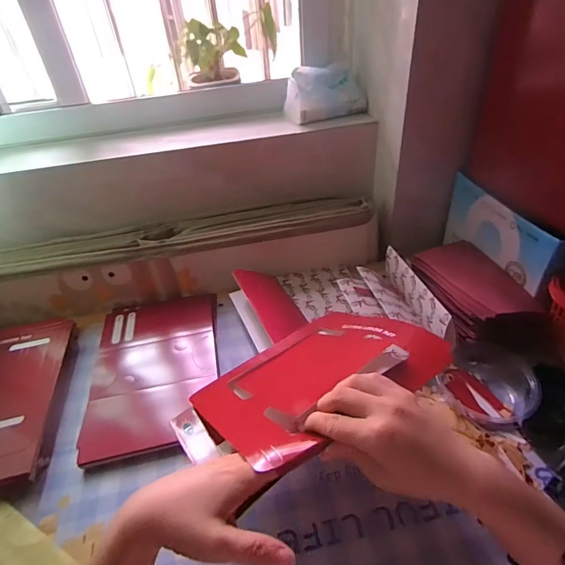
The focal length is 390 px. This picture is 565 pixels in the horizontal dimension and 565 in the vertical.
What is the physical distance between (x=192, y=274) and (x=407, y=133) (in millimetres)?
419

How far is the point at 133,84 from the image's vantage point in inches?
38.25

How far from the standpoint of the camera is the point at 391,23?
0.571 m

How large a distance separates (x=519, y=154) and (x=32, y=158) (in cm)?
81.4

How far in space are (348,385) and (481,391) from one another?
0.890 ft

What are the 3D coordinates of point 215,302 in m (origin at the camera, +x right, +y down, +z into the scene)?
(-0.115, 0.035, 0.676)

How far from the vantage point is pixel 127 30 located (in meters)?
0.892

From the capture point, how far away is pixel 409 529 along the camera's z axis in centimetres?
39.5

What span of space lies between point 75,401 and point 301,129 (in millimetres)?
570

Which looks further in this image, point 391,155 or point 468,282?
point 391,155

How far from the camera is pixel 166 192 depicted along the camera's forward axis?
999 mm

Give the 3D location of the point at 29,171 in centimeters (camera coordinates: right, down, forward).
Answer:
(-40.3, -17.7, 62.3)

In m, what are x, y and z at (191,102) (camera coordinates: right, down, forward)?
(-0.213, -0.420, 0.914)

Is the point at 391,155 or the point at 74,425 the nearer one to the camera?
the point at 74,425

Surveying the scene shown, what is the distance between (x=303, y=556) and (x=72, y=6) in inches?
42.97

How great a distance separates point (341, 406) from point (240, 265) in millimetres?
412

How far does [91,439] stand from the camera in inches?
19.27

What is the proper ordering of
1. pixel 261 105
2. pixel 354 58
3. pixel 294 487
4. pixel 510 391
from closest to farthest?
pixel 294 487 < pixel 510 391 < pixel 354 58 < pixel 261 105

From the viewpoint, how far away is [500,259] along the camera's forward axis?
587 mm

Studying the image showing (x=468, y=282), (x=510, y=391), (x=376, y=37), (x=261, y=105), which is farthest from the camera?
(x=261, y=105)

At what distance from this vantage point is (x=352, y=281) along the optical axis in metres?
0.638

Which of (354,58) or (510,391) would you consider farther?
(354,58)

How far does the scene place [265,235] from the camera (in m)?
0.679
